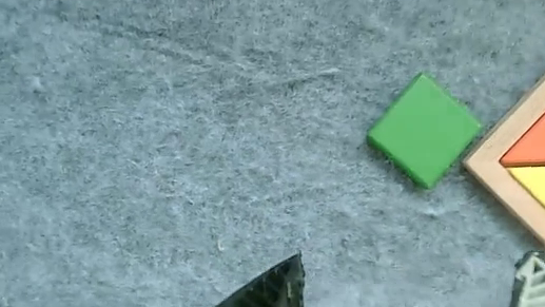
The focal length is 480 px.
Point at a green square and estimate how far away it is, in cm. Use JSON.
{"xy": [424, 129], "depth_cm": 19.8}
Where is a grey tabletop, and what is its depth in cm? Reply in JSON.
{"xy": [151, 104], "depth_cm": 20.9}
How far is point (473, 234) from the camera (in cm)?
21.1
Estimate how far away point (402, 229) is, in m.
0.211
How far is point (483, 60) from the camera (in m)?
0.205
